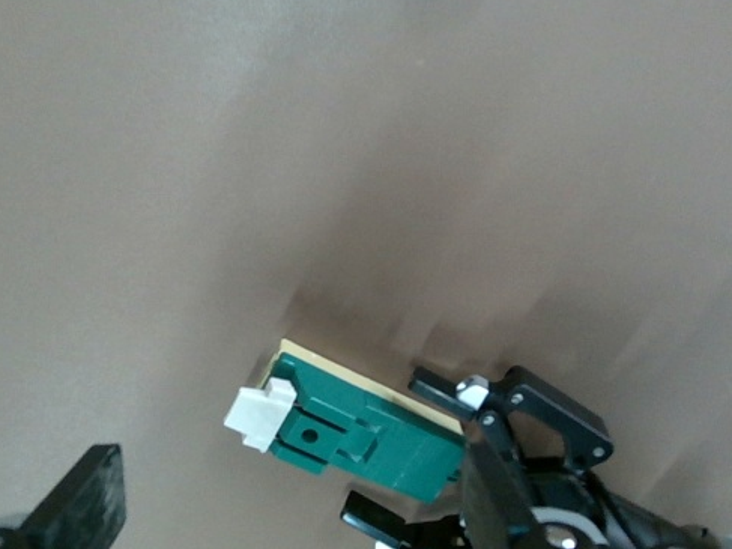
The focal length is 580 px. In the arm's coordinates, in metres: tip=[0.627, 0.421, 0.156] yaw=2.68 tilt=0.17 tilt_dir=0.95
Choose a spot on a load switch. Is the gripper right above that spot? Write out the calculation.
Load switch: at (359, 432)
Where the gripper would land: (316, 275)
Gap right in the picture ≈ 0.024 m
Gap up in the picture ≈ -0.079 m
Picture right, in the arm's axes = (cos(yaw), sin(yaw)) = (cos(2.68), sin(2.68)) = (-0.895, 0.445)
Picture up, in the arm's axes = (-sin(yaw), cos(yaw)) = (-0.445, -0.895)
Move = gap right × picture right + gap up × picture up = 0.024 × (-0.895, 0.445) + (-0.079) × (-0.445, -0.895) = (0.014, 0.081) m
New position = tip + move = (0.627, 0.421) + (0.014, 0.081) = (0.641, 0.502) m
Length of the move = √(0.014² + 0.081²) = 0.082 m
Lined up (within 0.02 m)? 0.082 ≥ 0.02, so no
